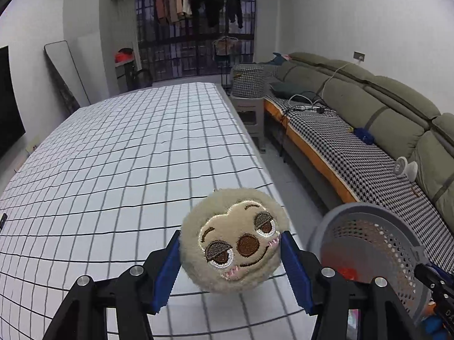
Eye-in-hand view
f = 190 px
To place the round beige plush toy at the basket near x=373, y=245, the robot would have to move it horizontally to the right in the image.
Pushing the round beige plush toy to the basket near x=373, y=245 moves it, in depth from the camera, farther
